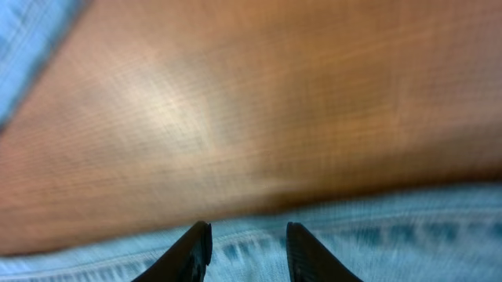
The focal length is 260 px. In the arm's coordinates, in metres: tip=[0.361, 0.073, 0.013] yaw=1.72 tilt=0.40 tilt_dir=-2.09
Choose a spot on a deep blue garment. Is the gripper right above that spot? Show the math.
Deep blue garment: pixel (419, 236)
Spot straight below the gripper: (265, 206)
Gap right in the picture ≈ 0.061 m
Gap up in the picture ≈ -0.002 m
Picture right, in the arm's axes = (cos(yaw), sin(yaw)) = (cos(1.72), sin(1.72)) = (-0.149, 0.989)
Picture up, in the arm's axes = (-sin(yaw), cos(yaw)) = (-0.989, -0.149)
Move = gap right × picture right + gap up × picture up = 0.061 × (-0.149, 0.989) + (-0.002) × (-0.989, -0.149) = (-0.007, 0.061) m
New position = tip + move = (0.361, 0.073) + (-0.007, 0.061) = (0.354, 0.134) m
Length of the move = √((-0.007)² + 0.061²) = 0.061 m
Lined up (within 0.02 m)? 0.061 ≥ 0.02, so no
